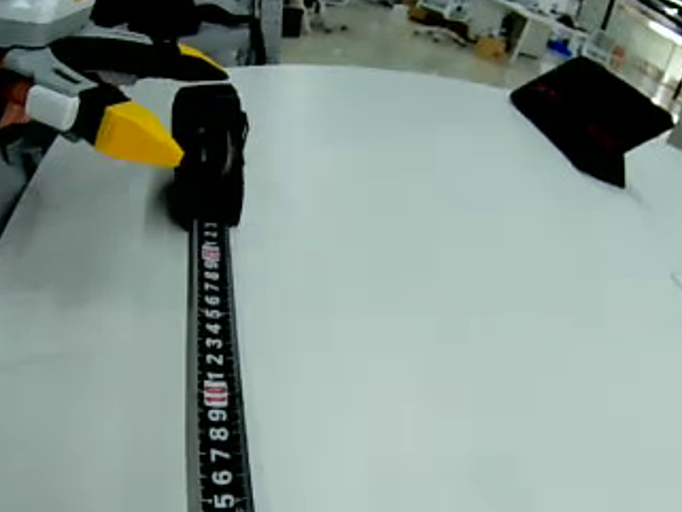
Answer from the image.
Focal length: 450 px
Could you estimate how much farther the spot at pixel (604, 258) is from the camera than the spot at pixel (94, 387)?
13.9 centimetres
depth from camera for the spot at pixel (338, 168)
35.3 centimetres
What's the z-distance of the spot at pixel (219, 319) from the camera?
20.8 centimetres
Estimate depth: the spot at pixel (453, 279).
27.0 centimetres
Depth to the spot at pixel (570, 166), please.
44.4 centimetres
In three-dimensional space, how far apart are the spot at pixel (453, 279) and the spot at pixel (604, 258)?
15.5 centimetres
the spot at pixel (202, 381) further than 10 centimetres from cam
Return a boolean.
true
